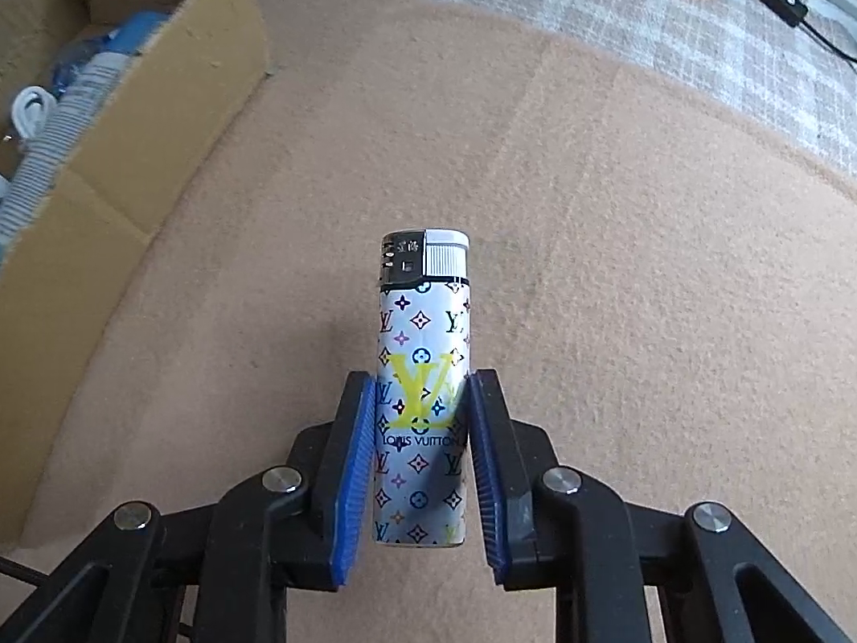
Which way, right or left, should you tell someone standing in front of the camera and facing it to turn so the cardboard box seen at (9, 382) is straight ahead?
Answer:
right
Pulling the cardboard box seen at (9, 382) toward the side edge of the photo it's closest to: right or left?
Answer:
left
